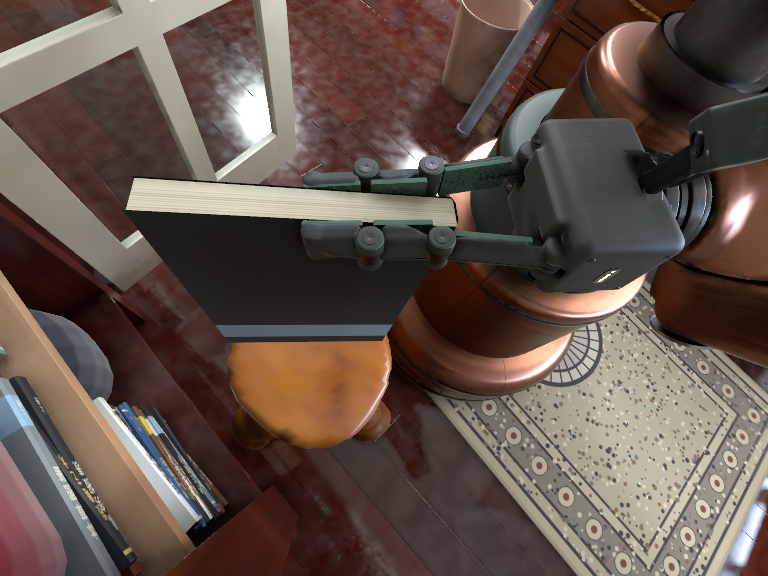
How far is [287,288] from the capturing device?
0.935ft

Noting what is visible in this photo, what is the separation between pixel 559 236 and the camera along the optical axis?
20.0cm

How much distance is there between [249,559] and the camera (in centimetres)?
37.0

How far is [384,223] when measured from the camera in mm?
201

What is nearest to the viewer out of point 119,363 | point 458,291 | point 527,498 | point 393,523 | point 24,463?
point 24,463

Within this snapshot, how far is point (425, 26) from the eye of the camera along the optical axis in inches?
62.13

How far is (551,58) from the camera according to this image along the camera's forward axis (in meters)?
1.05

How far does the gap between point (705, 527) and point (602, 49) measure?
116.1cm

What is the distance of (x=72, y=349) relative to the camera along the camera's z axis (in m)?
0.53

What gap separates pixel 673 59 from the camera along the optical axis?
13.65 inches

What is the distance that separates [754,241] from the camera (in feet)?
0.69

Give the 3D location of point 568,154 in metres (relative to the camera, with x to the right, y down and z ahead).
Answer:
(0.105, -0.076, 0.204)

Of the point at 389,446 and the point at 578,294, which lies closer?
the point at 578,294

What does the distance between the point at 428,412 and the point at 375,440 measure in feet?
0.49

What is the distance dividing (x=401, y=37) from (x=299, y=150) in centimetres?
77.5

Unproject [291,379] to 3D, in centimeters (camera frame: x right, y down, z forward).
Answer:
(-13.9, 13.8, 54.0)

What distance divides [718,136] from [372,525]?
894 mm

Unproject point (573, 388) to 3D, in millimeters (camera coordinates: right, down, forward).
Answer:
(528, 280, 1001)

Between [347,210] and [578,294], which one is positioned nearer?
[347,210]

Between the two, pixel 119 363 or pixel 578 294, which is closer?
pixel 578 294

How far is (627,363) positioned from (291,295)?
1123mm

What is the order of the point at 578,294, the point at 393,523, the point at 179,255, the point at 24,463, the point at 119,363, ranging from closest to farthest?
the point at 179,255 → the point at 24,463 → the point at 578,294 → the point at 119,363 → the point at 393,523

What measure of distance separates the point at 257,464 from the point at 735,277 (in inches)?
34.21
